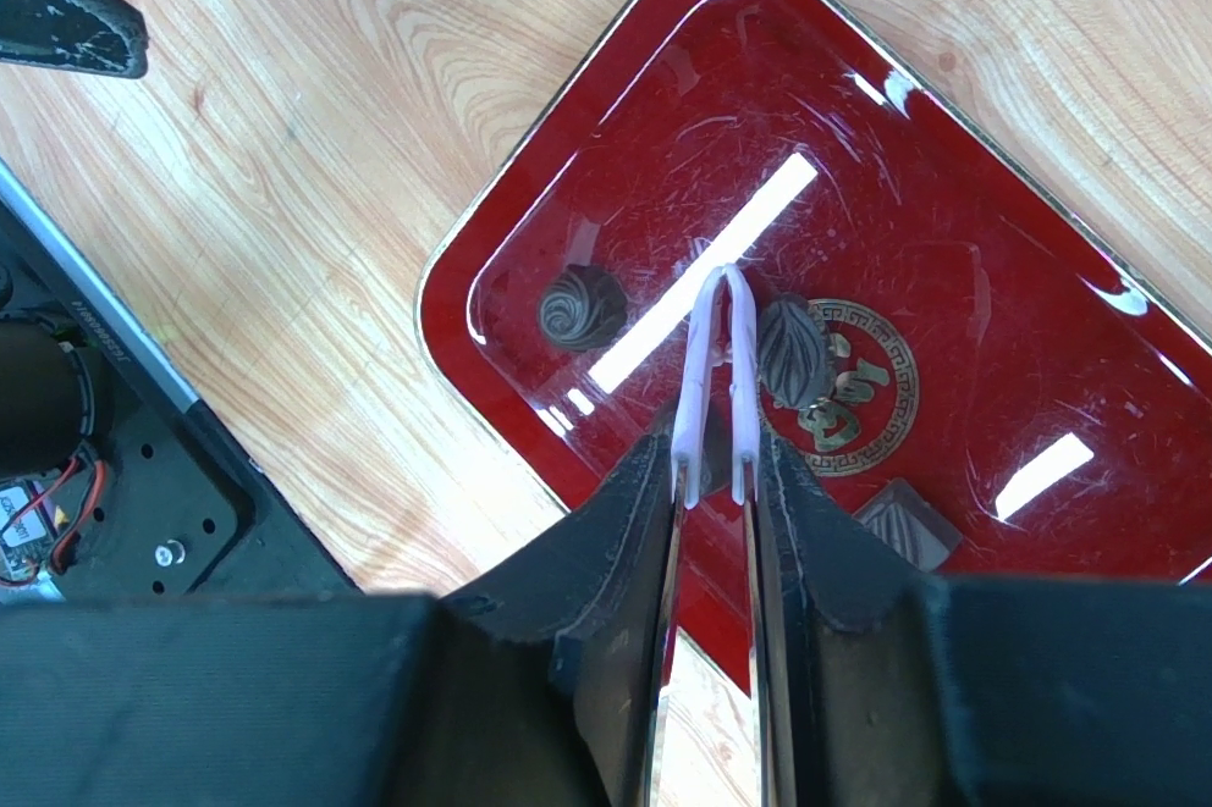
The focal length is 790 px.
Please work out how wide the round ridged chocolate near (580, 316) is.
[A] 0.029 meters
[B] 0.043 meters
[A] 0.029 meters
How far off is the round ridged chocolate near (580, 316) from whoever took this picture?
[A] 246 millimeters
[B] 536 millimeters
[A] 246 millimeters
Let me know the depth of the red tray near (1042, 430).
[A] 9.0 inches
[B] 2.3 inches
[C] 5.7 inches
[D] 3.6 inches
[A] 9.0 inches
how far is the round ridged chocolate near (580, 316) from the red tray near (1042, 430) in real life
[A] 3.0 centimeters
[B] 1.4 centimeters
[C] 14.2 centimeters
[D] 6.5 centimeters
[C] 14.2 centimeters
